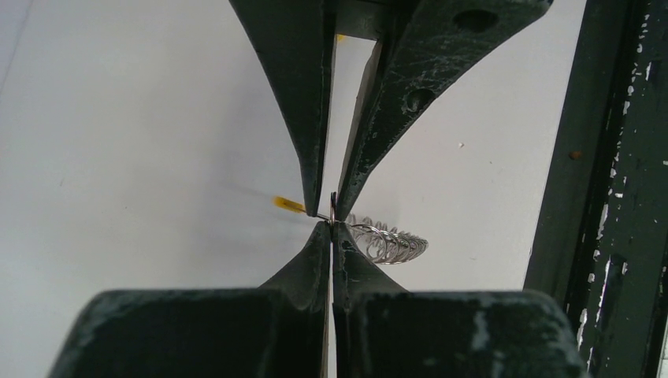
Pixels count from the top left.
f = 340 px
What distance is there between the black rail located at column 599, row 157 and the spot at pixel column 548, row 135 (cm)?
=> 4.1 cm
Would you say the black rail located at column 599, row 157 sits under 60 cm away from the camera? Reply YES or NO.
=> YES
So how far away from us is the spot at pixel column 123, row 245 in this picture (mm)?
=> 380 mm
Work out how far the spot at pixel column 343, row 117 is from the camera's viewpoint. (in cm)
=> 32.5 cm
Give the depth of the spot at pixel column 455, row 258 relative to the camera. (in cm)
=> 27.9 cm
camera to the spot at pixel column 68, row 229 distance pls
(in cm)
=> 40.7 cm
